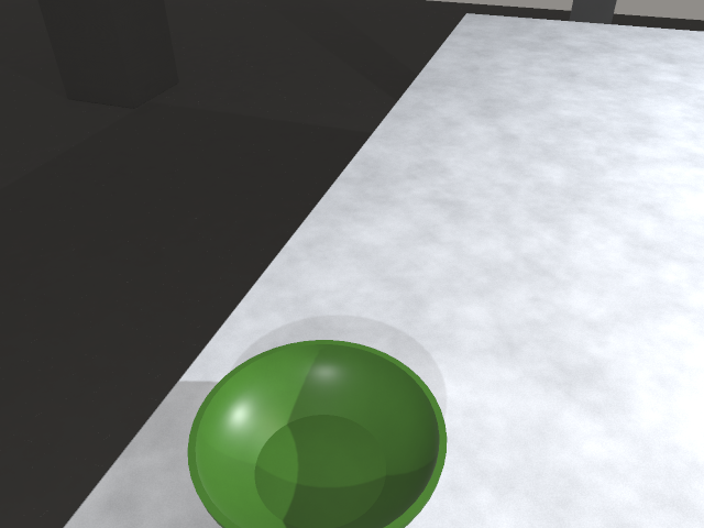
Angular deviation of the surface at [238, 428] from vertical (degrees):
46
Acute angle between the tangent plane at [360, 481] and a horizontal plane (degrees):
0
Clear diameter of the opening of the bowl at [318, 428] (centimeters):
13.8
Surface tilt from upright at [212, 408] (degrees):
16
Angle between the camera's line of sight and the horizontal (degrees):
36
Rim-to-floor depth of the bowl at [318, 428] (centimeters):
3.6
